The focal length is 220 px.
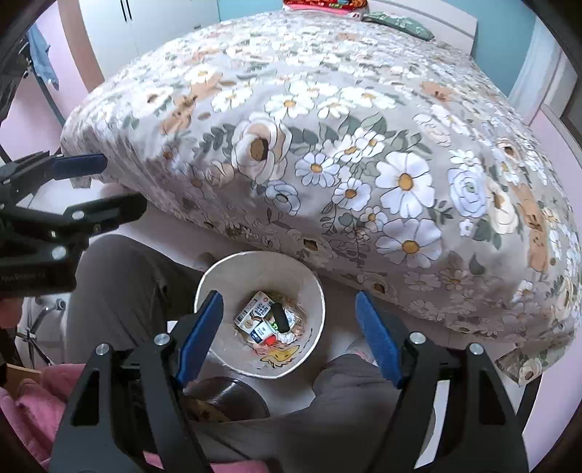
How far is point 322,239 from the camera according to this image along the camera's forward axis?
1.013 ft

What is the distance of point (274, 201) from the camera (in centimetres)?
29.4

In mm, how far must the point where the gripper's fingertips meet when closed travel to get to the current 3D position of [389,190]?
170

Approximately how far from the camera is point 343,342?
0.609 metres

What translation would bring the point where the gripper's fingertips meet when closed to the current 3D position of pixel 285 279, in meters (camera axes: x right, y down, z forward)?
(-0.009, 0.062, 0.400)

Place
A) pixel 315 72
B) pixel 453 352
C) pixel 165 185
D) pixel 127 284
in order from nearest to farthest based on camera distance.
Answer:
pixel 453 352, pixel 127 284, pixel 315 72, pixel 165 185

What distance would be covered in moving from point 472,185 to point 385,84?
24.5cm

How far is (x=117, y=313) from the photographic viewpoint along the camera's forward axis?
23.3 centimetres

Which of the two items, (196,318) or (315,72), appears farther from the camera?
(315,72)

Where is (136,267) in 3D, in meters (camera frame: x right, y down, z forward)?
(-0.241, 0.047, 0.295)

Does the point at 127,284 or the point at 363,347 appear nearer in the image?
the point at 127,284

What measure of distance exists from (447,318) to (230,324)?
1.642 feet

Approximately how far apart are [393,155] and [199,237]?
0.709 meters

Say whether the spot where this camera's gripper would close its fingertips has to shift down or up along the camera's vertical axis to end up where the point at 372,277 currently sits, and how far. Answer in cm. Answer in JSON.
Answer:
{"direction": "down", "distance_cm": 2.8}

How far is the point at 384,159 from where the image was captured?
22.2 cm

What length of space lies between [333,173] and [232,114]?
16.1 cm

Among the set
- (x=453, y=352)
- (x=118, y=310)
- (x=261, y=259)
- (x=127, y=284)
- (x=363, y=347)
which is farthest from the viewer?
(x=363, y=347)

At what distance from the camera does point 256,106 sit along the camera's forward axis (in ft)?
0.858

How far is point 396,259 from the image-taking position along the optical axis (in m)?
0.261

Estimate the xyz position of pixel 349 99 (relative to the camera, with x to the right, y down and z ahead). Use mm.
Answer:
(84, -191, 256)

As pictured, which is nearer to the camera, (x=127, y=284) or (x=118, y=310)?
(x=118, y=310)

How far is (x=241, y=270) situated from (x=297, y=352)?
0.222 m

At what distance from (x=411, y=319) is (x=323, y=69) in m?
0.740

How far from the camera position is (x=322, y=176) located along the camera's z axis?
247mm

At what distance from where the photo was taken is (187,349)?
7.0 centimetres

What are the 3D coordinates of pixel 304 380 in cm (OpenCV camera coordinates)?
(4.8, 41.8, 56.6)

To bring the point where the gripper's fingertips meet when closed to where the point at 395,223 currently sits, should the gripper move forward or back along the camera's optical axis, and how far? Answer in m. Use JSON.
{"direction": "forward", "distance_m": 0.101}
